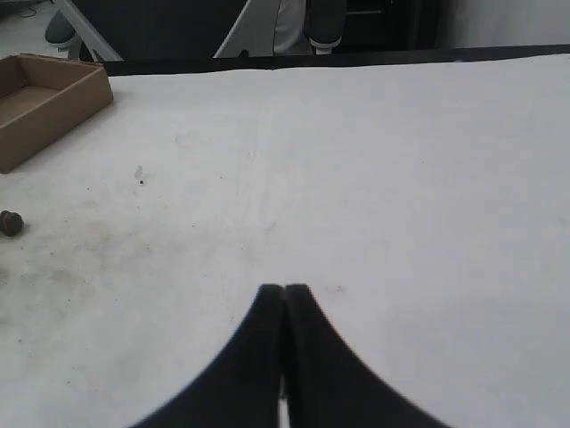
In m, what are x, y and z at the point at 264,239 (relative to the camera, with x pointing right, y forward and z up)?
(-0.016, 0.329, -0.034)

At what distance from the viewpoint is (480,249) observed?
306mm

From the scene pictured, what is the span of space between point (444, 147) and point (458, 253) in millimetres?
132

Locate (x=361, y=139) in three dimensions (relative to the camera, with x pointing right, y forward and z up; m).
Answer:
(0.074, 0.424, 0.053)

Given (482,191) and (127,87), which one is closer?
(482,191)

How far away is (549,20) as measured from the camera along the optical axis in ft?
2.677

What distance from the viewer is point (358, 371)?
0.076m

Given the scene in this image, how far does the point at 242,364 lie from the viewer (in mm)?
77

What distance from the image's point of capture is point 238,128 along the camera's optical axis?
1.493ft

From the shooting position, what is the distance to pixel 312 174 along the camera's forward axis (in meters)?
0.386

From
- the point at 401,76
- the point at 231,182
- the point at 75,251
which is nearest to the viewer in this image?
the point at 75,251

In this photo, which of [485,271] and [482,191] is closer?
[485,271]

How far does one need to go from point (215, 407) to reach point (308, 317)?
0.115ft

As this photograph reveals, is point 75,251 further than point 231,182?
No

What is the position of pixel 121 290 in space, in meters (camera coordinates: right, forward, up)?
(-0.113, 0.302, -0.066)

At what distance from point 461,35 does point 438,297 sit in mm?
1113

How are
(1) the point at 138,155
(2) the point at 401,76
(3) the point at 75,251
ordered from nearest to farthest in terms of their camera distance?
(3) the point at 75,251 < (1) the point at 138,155 < (2) the point at 401,76

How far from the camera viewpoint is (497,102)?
454 mm

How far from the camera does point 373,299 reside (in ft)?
0.922

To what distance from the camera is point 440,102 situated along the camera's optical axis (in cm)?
46.4

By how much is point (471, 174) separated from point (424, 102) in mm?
129

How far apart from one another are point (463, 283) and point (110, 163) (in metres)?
0.329

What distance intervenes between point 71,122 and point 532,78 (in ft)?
1.666
